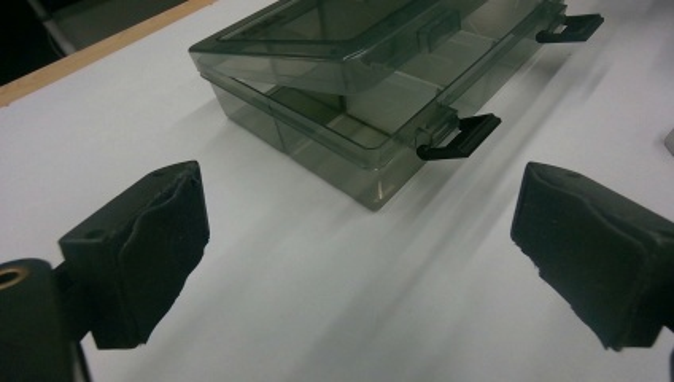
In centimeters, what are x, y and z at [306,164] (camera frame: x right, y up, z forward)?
(-1.6, 1.4, 18.4)

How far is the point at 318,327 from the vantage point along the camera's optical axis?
0.429 feet

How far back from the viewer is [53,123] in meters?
0.25

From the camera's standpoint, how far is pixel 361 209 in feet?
0.54

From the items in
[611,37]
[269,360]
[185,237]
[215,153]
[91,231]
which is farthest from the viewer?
[611,37]

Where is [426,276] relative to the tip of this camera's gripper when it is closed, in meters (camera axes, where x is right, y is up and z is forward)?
(0.031, -0.039, 0.031)

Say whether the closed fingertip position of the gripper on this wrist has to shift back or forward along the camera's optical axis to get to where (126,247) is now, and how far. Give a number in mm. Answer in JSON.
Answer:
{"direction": "back", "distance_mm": 44}

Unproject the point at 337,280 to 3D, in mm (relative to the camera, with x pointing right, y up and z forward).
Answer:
(0, -37, 142)

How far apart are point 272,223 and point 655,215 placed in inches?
5.37

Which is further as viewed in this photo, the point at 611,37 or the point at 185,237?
the point at 611,37

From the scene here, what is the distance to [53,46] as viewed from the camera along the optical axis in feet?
4.30

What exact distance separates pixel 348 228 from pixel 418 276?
0.04 metres

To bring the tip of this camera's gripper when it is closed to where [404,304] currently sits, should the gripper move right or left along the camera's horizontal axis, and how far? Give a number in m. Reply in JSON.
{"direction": "right", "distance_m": 0.021}

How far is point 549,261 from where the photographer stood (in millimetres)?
81

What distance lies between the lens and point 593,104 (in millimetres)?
192

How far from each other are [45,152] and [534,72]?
1.058 ft

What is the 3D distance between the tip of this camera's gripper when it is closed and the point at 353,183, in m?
0.05

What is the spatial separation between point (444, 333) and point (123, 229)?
0.353 feet

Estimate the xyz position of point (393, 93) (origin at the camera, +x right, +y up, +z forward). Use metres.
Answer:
(0.028, 0.049, 0.171)

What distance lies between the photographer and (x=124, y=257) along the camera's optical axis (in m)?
0.06

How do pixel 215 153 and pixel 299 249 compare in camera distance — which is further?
pixel 215 153

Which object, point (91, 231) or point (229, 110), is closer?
point (91, 231)

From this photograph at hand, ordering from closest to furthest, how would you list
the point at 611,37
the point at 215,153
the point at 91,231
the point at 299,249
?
the point at 91,231
the point at 299,249
the point at 215,153
the point at 611,37

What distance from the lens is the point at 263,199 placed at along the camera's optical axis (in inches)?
6.92

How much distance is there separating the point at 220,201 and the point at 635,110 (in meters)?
0.23

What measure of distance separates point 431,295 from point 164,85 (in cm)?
24.7

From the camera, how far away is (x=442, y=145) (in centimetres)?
14.8
